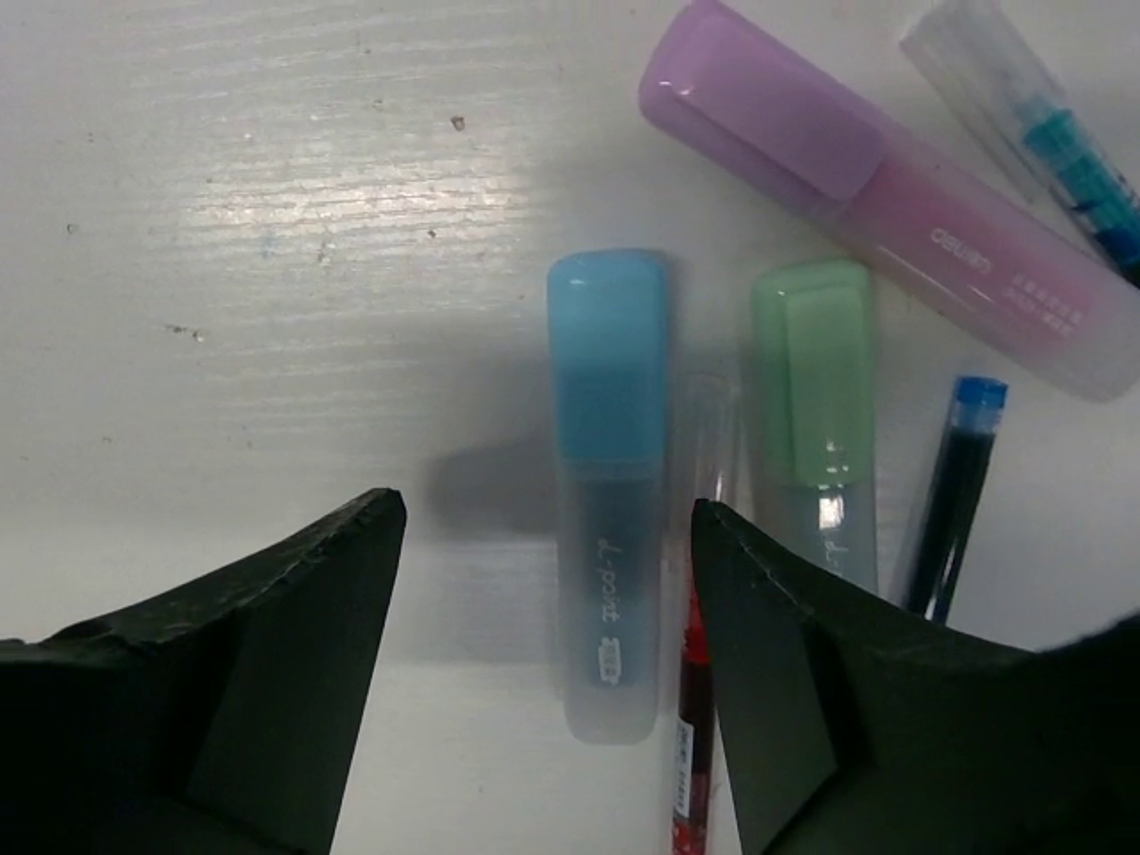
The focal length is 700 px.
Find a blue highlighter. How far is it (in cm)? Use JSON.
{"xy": [608, 298], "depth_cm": 13.8}
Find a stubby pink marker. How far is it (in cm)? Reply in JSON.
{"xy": [741, 98], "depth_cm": 12.7}
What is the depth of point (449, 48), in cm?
13.7
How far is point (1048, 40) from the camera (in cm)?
13.3
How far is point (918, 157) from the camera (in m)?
0.129
